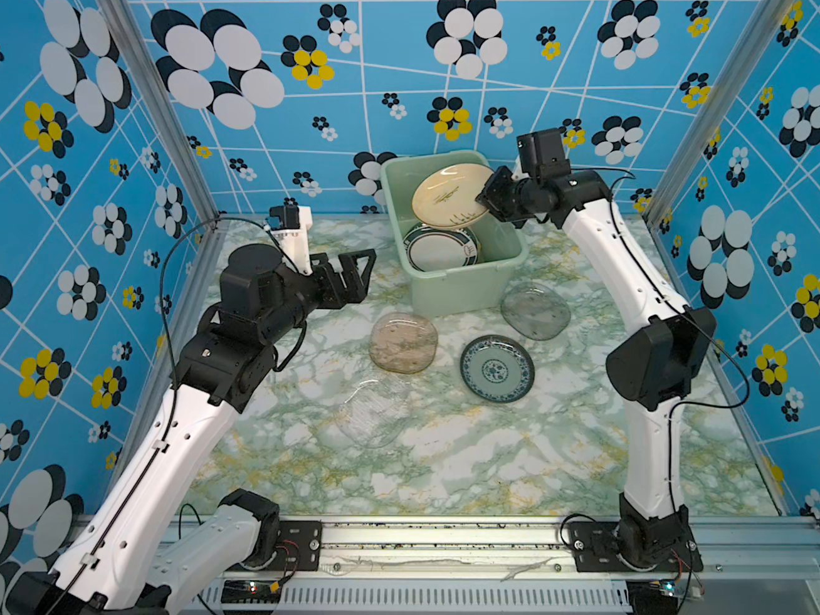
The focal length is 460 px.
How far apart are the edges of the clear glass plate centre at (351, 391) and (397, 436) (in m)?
0.124
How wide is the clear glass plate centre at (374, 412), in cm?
12.4
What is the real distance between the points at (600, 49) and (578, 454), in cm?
78.6
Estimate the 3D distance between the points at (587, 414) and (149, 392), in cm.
89.9
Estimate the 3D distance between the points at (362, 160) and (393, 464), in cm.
69.3
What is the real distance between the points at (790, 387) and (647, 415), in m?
0.462
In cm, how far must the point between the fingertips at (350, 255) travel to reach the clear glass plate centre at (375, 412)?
36.6
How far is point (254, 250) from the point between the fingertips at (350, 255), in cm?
19.7
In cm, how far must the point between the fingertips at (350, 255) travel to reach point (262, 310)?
20.5
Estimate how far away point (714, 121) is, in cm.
99.2
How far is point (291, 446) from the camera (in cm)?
86.0
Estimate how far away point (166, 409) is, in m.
0.450
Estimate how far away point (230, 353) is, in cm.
48.8
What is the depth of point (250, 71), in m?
0.956
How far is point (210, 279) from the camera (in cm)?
110.9
